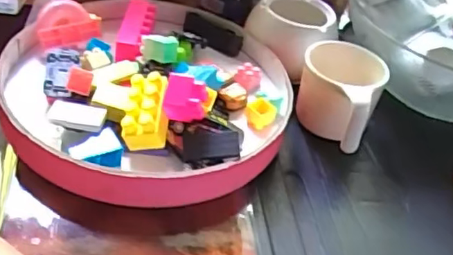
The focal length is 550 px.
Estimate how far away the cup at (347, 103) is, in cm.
52.4
